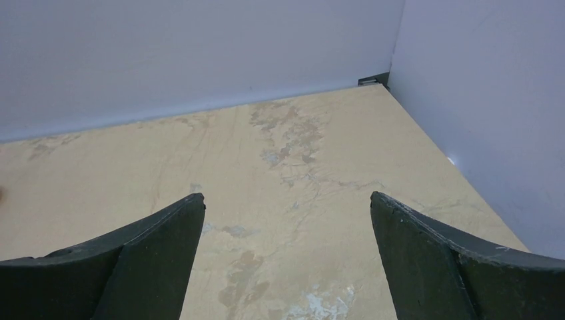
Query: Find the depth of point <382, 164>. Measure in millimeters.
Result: 386 mm
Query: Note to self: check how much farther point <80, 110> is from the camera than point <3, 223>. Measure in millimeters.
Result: 144 mm
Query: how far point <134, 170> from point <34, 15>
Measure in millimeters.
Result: 250 mm
